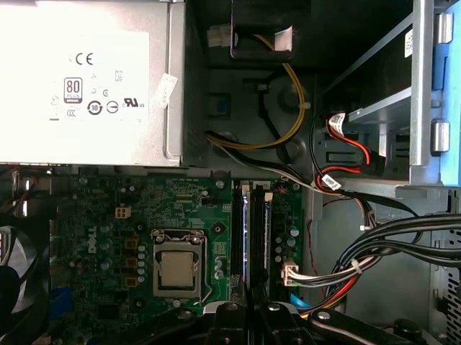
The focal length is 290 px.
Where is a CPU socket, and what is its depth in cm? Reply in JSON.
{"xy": [180, 264], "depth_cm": 26.9}
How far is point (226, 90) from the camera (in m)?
0.283
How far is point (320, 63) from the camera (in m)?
0.252
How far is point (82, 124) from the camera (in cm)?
13.2
